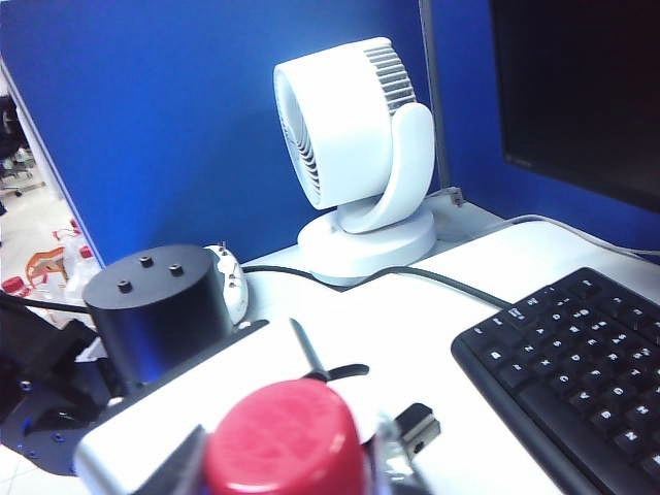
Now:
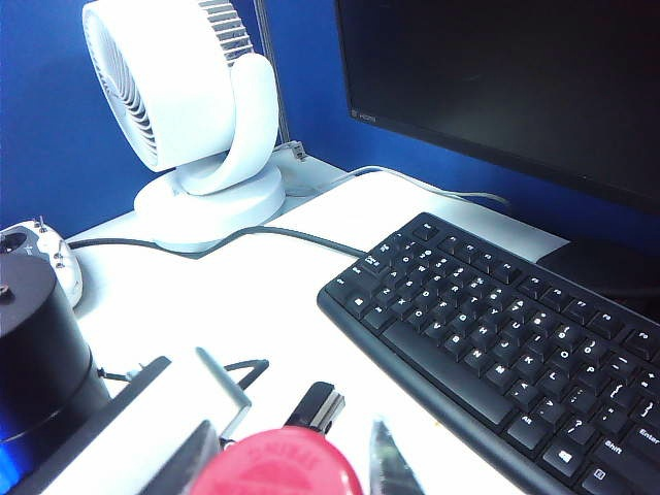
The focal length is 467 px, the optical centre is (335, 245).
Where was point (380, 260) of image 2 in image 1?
[525, 314]
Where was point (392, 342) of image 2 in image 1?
[528, 406]
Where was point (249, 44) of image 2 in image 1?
[412, 95]
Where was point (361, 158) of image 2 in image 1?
[523, 206]
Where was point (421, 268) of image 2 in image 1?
[573, 328]
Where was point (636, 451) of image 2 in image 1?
out of view
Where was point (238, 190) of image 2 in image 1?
[389, 231]
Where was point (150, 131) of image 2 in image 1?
[315, 173]
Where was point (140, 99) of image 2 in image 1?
[310, 145]
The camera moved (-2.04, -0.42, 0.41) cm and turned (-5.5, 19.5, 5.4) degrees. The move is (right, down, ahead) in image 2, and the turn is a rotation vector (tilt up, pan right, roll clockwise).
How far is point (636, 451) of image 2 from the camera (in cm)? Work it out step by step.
In image 1: out of view, so can't triangulate
Depth by eye: about 27.2 cm
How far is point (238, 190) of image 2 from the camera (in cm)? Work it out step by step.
In image 1: (389, 231)
Lens distortion: small
Corrected for the turn = (389, 231) rotated by (5.5, -19.5, -5.4) degrees = (224, 187)
Disparity in x = 224 - 238 = -14 px
Pixels from centre = 224 - 335 = -111 px
Depth = (focal length * move right - pixels from centre * move ahead) / disparity = (467 * (-2.04) - (-111) * 0.41) / (-14) = (-952.68 - (-45.51)) / (-14) = -907.17 / (-14) = 64.8 cm
